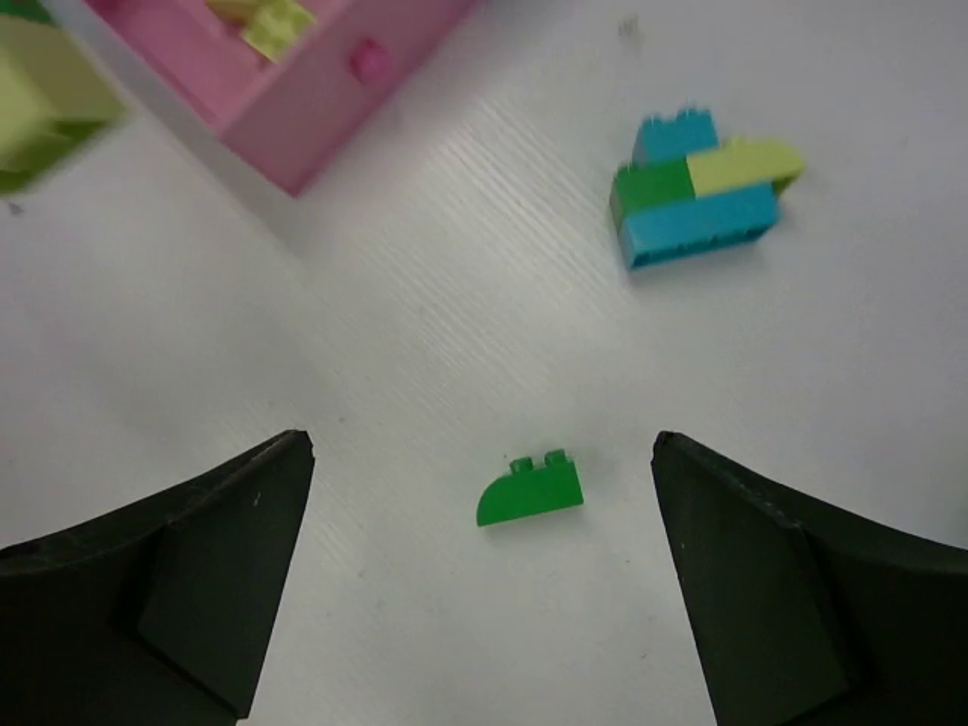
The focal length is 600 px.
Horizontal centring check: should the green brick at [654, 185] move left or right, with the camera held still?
Left
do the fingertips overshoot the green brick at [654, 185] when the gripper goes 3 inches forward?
No
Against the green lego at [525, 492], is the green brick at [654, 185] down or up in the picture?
Up
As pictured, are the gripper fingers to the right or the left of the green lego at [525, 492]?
Left
